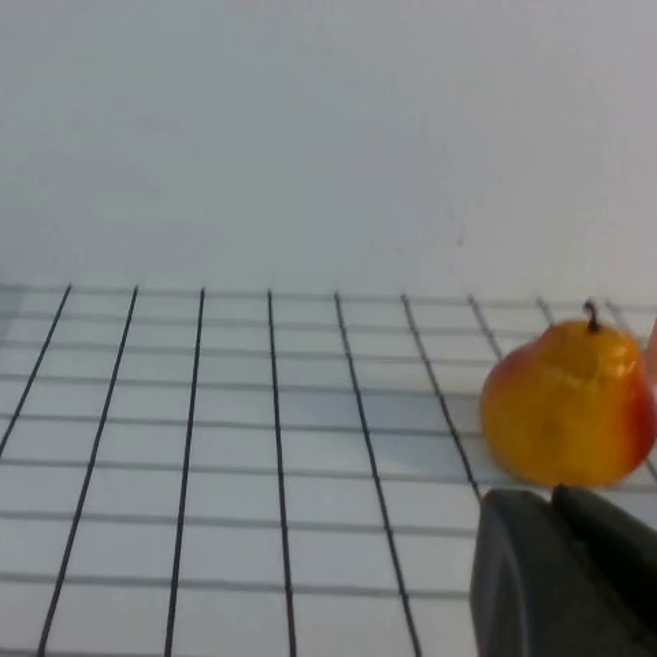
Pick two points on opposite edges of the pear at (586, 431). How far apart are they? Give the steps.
Real size ~ 7.1 cm
Endpoints: (528, 342), (619, 480)
Size in pixels = sqrt((619 - 528)**2 + (480 - 342)**2) = 165 px
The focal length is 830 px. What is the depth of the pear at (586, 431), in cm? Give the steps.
Depth = focal length * real size / size in pixels = 830 * 7.1 / 165 = 35.7 cm
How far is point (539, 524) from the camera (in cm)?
10.0
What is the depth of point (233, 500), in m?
0.365
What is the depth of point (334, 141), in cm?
48.2
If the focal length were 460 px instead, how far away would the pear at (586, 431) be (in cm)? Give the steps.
Depth = focal length * real size / size in pixels = 460 * 7.1 / 165 = 19.8 cm
